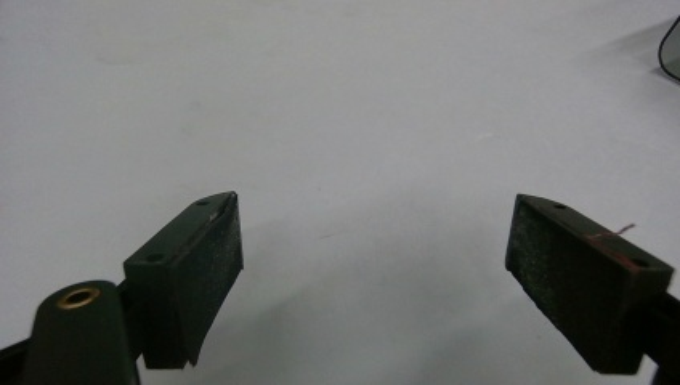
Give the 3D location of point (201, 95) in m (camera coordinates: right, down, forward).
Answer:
(-0.073, -0.051, 0.183)

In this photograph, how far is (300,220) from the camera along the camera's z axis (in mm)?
134

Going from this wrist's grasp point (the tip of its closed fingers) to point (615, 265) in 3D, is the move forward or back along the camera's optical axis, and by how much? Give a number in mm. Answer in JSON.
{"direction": "back", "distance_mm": 51}

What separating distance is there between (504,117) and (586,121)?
1.51 inches

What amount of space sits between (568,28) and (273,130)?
0.643ft

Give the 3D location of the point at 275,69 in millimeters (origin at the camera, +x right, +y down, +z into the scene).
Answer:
(-37, -69, 195)

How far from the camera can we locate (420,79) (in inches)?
7.35

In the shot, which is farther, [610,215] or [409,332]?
[610,215]

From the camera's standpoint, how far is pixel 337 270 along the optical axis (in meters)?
0.121

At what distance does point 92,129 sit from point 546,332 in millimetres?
208

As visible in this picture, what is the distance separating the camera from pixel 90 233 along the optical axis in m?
0.132

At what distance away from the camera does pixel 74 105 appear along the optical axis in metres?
0.180

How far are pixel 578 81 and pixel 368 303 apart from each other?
166 mm

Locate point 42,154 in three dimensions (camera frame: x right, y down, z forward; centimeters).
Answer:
(-13.5, -1.7, 15.7)

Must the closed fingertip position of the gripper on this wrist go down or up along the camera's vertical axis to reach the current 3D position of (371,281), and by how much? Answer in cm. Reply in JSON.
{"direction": "down", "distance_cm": 2.3}

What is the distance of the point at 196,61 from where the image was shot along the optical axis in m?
0.202

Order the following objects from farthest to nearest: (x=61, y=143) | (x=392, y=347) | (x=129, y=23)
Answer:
(x=129, y=23)
(x=61, y=143)
(x=392, y=347)

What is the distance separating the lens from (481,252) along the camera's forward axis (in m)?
0.124

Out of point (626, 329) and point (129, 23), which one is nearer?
point (626, 329)

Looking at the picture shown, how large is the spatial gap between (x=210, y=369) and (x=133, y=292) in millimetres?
49

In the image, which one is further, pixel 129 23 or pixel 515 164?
pixel 129 23

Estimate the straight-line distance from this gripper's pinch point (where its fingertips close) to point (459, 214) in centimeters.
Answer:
4.2

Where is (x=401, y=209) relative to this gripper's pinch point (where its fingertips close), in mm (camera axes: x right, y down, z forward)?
(14, -1, 22)

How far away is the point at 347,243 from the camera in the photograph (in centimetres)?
12.7

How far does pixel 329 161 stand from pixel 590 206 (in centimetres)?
10.6

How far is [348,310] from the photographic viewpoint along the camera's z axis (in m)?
0.112

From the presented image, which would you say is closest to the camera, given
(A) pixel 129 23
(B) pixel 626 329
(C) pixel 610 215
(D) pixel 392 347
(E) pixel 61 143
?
(B) pixel 626 329
